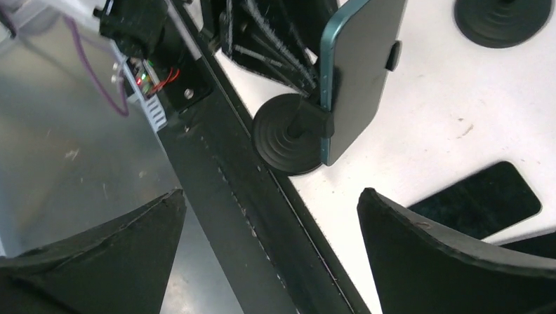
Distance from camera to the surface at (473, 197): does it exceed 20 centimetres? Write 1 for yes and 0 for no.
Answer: 1
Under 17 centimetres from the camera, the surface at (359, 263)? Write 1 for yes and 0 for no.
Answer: 0
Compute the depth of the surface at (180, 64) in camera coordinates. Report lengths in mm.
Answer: roughly 491 millimetres
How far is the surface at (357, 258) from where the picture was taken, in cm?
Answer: roughly 39.0 centimetres
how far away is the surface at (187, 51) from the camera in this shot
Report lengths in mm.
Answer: roughly 493 millimetres
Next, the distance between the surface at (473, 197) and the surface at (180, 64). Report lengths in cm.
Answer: roughly 46.1 centimetres
